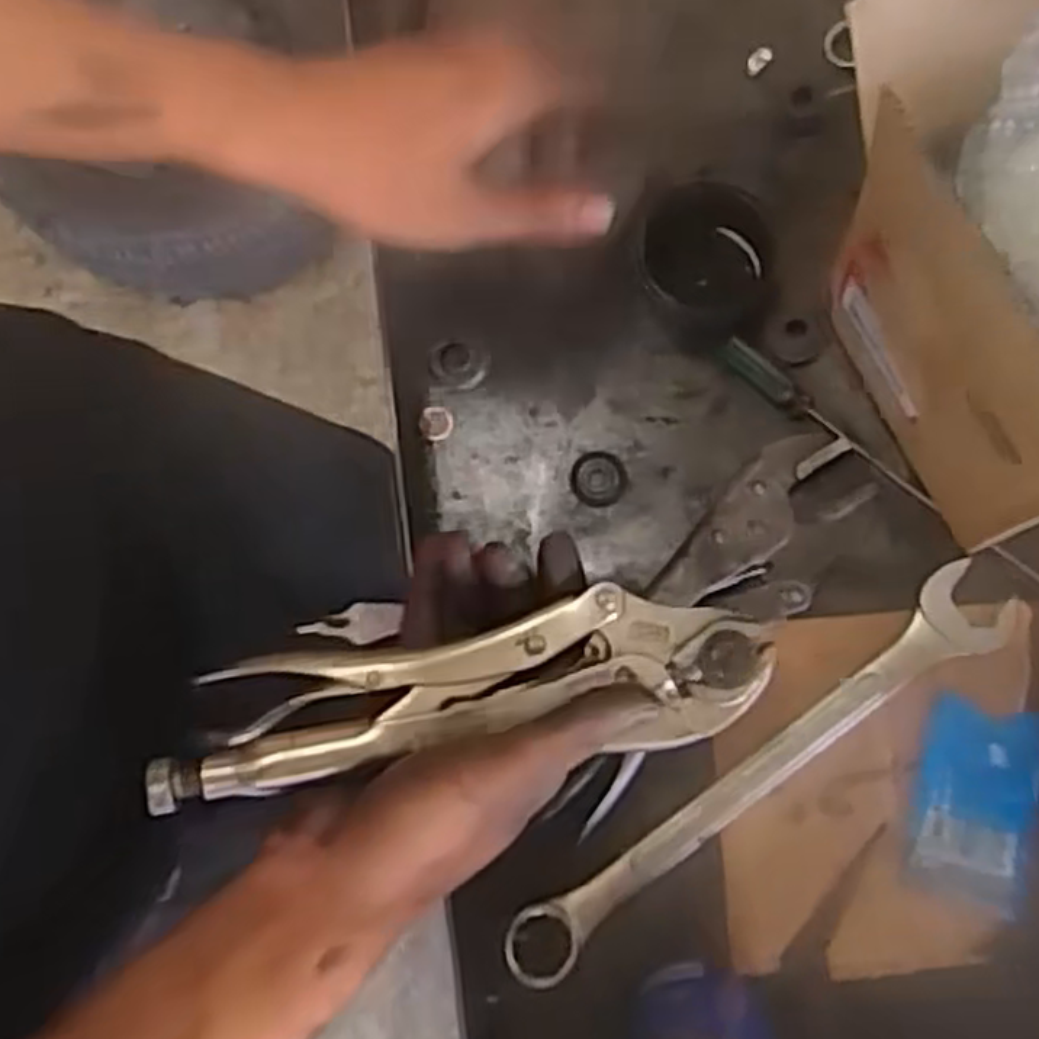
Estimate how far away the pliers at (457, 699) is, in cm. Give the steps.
Edges: (156, 760), (770, 678)
Actual size parallel to the image plane ~ 22.4 cm
Size in the image = sqrt((770 - 156)**2 + (760 - 678)**2) = 619 px
Focal length ~ 1060 px
Distance from the camera = focal length * actual size / size in the image = 1060 * 22.4 / 619 = 38.4 cm
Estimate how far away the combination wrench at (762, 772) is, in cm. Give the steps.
Edges: (532, 989), (1008, 600)
Actual size parallel to the image plane ~ 27.3 cm
Size in the image = sqrt((1008 - 532)**2 + (989 - 600)**2) = 615 px
Distance from the camera = focal length * actual size / size in the image = 1060 * 27.3 / 615 = 47.1 cm
